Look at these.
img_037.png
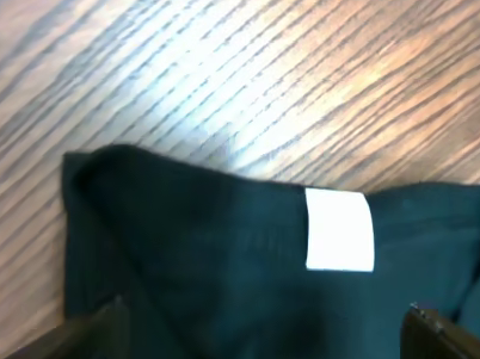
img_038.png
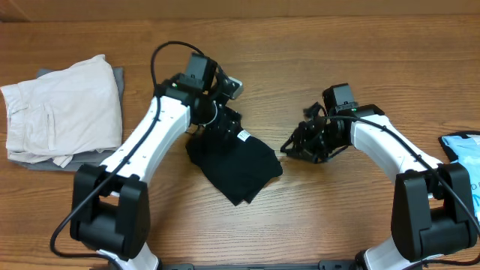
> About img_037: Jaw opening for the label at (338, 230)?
3.1 cm
